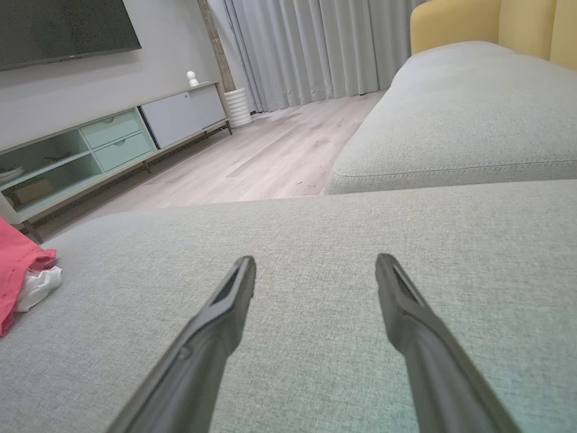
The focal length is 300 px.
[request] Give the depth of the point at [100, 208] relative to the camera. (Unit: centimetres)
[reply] About 196cm
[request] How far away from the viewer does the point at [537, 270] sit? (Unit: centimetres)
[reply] About 15cm
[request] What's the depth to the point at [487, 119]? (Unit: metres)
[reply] About 0.47m
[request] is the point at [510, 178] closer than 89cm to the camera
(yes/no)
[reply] Yes
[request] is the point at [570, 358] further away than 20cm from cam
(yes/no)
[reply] No
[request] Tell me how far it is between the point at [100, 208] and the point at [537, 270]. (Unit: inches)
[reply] About 88in
